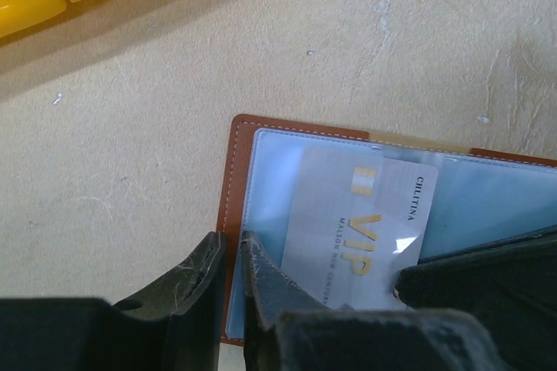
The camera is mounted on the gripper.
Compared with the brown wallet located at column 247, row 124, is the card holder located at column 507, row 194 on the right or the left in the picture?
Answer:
right
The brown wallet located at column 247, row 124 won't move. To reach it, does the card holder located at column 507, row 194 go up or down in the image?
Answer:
up
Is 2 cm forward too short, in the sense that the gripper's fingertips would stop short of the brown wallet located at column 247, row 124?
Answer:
yes
